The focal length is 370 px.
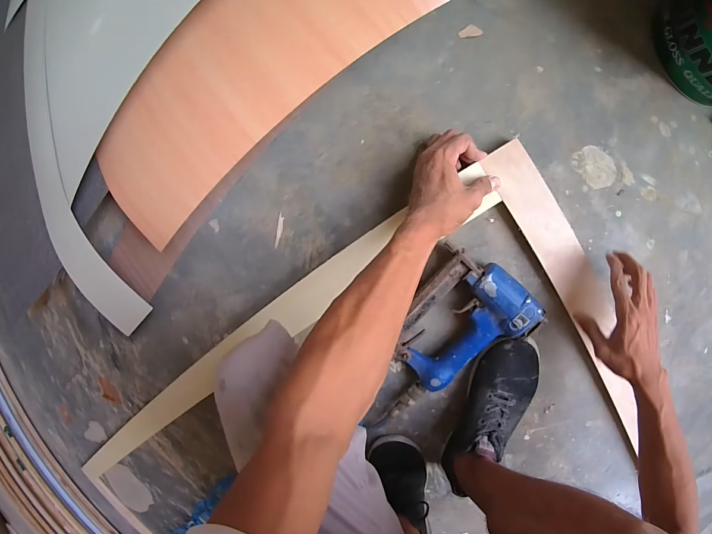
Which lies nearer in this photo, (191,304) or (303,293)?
(303,293)

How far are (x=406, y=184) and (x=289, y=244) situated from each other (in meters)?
0.18

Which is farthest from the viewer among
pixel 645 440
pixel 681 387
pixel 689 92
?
pixel 681 387

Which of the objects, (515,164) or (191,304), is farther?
(191,304)

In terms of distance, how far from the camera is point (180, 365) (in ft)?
2.05

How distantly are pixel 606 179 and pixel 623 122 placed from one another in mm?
91

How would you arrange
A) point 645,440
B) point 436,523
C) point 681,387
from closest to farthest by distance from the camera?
point 645,440 → point 681,387 → point 436,523

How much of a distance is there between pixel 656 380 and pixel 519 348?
19.5 centimetres

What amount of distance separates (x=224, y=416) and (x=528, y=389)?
406 mm

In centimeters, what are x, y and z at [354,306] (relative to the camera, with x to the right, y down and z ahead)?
(-0.1, 3.4, 32.2)

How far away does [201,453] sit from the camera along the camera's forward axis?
688 millimetres

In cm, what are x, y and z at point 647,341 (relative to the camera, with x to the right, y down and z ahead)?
(34.0, 8.8, 32.8)

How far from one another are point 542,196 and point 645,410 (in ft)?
0.99

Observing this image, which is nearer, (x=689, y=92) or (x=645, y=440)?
(x=645, y=440)

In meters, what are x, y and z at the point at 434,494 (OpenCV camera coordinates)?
(0.128, 0.424, 0.579)

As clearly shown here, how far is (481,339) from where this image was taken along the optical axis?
1.496ft

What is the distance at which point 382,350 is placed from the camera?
12.64 inches

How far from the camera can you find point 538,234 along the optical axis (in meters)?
0.43

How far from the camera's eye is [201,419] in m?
0.64

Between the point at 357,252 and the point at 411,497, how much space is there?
399 mm

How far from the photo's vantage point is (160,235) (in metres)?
0.50

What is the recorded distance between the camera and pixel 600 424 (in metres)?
0.48

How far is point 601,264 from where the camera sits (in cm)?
43.1
